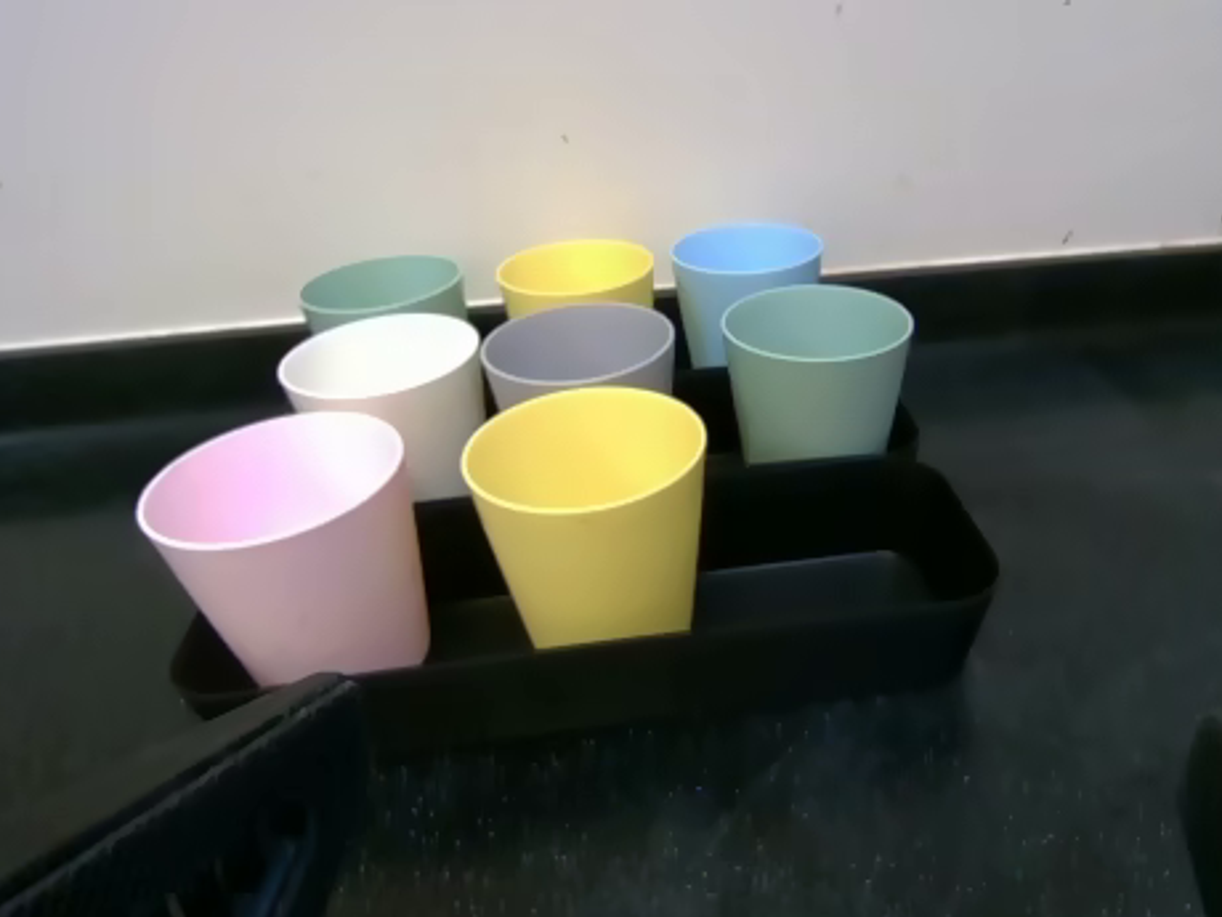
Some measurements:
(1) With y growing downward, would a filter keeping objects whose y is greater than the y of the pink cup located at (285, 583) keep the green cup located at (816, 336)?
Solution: No
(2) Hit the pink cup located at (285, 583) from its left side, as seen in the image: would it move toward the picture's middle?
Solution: Yes
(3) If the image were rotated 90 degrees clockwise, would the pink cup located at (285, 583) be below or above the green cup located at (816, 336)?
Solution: Above
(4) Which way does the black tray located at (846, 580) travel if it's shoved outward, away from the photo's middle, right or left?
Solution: Right
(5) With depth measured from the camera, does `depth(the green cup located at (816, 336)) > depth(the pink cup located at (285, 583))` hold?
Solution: Yes
